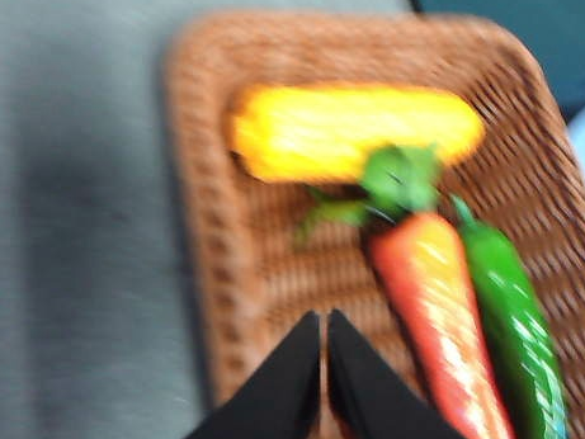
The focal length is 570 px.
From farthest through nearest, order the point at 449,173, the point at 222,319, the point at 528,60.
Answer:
1. the point at 449,173
2. the point at 528,60
3. the point at 222,319

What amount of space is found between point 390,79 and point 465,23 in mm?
48

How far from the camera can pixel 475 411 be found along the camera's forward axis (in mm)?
255

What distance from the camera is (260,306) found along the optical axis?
255 millimetres

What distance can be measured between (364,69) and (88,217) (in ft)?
0.500

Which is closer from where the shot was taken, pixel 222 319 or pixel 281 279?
pixel 222 319

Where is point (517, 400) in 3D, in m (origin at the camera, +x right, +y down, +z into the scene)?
(0.106, 0.085, 0.271)

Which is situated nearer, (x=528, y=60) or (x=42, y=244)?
(x=42, y=244)

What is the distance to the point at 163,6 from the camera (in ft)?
1.042

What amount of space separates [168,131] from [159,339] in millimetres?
102

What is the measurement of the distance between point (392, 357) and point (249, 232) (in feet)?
0.301

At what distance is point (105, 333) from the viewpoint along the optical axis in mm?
256

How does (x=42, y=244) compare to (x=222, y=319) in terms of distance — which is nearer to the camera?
(x=222, y=319)

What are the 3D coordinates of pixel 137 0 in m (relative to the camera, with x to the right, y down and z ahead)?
(-0.084, -0.119, 0.314)

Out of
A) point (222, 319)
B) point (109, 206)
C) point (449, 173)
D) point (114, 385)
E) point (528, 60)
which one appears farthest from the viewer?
point (449, 173)

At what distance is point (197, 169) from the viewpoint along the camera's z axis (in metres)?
0.223

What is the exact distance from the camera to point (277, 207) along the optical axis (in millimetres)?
287

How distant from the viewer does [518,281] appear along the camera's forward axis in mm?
273

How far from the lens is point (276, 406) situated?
0.087 metres

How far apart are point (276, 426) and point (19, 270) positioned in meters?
0.207

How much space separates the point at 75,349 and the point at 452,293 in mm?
163

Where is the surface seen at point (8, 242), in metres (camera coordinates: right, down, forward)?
(-0.121, 0.010, 0.257)

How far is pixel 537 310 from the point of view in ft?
0.891
